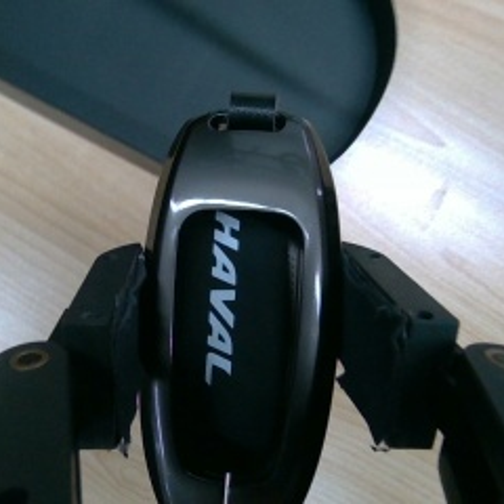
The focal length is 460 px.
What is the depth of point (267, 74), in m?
0.270
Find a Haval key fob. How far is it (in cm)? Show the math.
Position in the image: (242, 250)
Opposite edges: (146, 296), (335, 303)
Span in the image = sqrt((335 - 146)**2 + (303 - 296)**2) = 189 px
Real span ~ 3.4 cm
Depth = focal length * real span / span in the image = 460 * 3.4 / 189 = 8.3 cm
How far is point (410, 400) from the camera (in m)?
0.070
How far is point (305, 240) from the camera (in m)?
0.079
